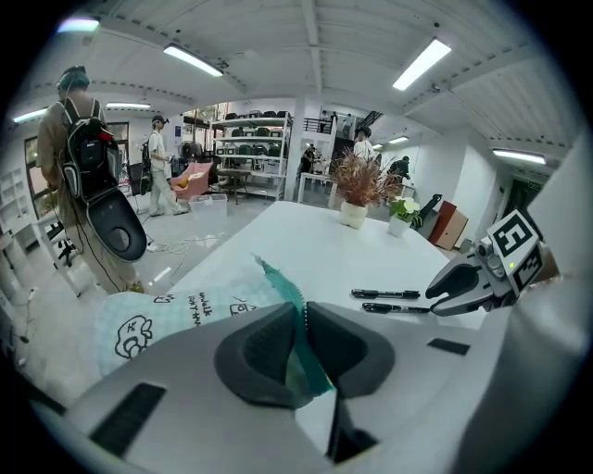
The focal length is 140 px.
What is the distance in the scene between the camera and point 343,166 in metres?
0.406

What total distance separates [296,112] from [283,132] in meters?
0.732

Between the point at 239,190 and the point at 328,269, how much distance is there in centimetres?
341.8

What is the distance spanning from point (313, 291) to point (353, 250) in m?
0.181

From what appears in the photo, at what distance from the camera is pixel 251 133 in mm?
2708

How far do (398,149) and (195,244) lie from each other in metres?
6.436

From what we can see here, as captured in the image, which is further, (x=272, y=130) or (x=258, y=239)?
(x=272, y=130)

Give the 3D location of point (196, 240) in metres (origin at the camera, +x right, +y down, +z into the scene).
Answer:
(-1.238, 0.046, 1.505)

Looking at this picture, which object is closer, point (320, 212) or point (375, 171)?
point (375, 171)

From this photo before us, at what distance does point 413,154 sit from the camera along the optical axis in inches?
128.28

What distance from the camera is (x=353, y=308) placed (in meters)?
0.189

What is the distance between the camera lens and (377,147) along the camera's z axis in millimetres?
4762

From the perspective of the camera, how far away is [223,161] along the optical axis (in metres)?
3.587

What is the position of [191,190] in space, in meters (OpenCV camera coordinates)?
(-1.858, -0.812, 2.037)

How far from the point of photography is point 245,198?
3088 mm

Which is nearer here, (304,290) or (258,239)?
(304,290)

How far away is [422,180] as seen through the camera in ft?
9.586

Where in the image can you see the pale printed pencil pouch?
(172, 310)
